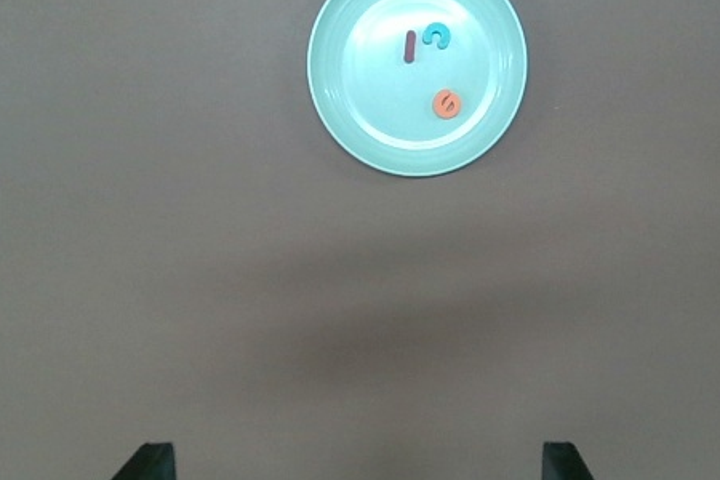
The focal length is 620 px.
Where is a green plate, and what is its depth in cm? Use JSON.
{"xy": [372, 95], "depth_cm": 57.7}
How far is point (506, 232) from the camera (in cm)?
61.5
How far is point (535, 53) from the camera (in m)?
0.579
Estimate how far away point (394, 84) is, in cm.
57.6
